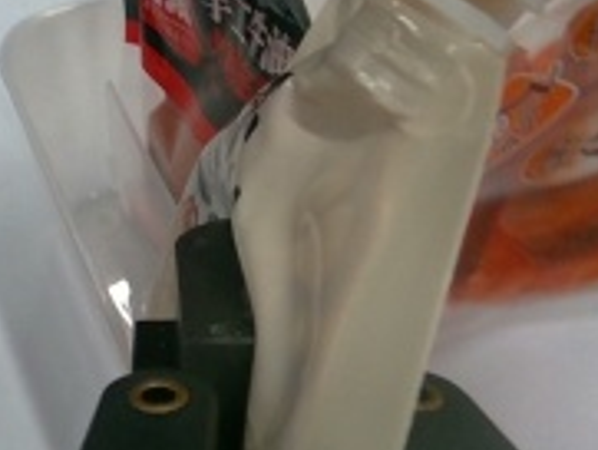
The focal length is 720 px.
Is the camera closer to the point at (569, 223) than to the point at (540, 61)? yes
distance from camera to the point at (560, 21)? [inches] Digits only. 11.6
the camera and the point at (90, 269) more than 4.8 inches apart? yes
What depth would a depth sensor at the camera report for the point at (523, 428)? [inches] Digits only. 10.8
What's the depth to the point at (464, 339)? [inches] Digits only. 11.6
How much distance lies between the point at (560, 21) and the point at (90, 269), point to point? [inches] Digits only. 8.1
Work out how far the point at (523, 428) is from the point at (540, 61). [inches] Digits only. 5.3
